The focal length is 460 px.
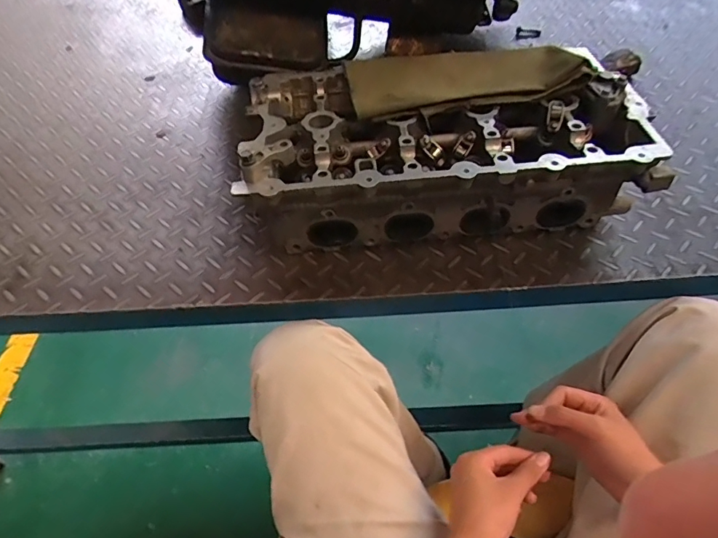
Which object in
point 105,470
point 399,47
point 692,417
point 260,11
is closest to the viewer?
point 692,417

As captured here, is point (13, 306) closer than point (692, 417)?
No

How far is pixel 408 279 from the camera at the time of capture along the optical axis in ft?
1.81

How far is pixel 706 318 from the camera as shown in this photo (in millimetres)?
483

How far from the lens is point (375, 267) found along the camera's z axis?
22.57 inches

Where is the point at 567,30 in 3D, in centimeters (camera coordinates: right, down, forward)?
(42.6, -48.7, 94.4)

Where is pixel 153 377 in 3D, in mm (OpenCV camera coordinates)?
(-562, 297, 1266)

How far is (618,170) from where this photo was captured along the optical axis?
0.48 metres

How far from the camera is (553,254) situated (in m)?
0.57

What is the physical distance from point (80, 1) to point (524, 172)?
117.6cm

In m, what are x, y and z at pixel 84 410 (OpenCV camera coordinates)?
(-0.745, 0.384, 1.259)

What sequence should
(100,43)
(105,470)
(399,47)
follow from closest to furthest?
(399,47)
(100,43)
(105,470)

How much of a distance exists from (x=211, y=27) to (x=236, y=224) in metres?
0.38

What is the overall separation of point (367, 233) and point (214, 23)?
1.586ft

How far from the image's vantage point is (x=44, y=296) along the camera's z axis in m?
0.56

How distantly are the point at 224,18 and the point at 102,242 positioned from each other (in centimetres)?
42.4

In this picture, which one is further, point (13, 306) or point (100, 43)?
point (100, 43)

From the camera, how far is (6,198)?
2.203ft

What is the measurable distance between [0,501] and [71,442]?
15.85 inches

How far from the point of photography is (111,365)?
1.25m

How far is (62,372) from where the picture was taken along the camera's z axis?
1.24 m

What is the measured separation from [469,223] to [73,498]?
1.10 metres

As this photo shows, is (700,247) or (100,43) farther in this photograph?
(100,43)
